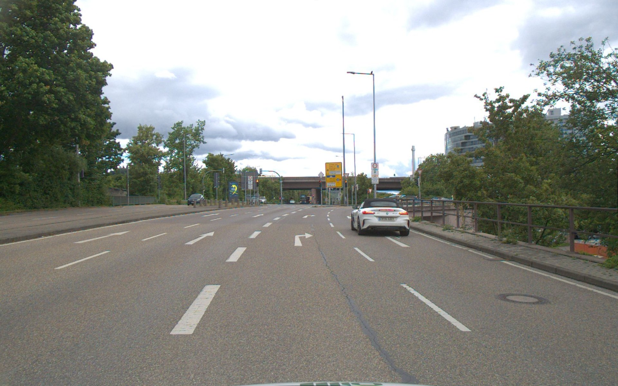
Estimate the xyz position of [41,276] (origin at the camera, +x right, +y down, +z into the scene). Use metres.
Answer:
(-4.84, 1.46, 9.23)

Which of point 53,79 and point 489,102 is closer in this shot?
point 489,102

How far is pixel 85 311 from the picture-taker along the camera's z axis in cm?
671

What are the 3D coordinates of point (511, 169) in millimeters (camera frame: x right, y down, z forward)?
(8358, -845, 21963)

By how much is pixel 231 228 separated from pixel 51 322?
622 inches

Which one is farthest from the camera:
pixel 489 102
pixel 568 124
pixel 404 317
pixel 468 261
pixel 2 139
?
pixel 2 139

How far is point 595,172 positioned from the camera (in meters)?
12.0

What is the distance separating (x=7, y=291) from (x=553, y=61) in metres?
12.9

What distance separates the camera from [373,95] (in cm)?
4400

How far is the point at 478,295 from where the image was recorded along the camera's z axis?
7928 mm

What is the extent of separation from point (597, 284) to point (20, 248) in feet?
43.9

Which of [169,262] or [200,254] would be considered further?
[200,254]

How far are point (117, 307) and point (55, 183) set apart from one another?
3792cm

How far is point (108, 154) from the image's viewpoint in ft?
169

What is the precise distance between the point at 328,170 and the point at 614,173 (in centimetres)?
5790

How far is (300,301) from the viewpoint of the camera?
730 centimetres

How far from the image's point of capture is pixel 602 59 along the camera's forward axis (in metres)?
12.5

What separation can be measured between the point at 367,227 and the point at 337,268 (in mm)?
7710

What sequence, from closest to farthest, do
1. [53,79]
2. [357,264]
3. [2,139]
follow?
[357,264], [53,79], [2,139]

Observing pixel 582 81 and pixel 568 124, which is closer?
pixel 582 81

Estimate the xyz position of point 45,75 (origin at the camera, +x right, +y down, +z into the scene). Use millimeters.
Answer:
(-16039, -6511, 30995)

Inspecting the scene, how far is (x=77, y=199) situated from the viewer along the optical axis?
145 ft

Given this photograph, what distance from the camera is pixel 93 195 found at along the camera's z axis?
4741 cm
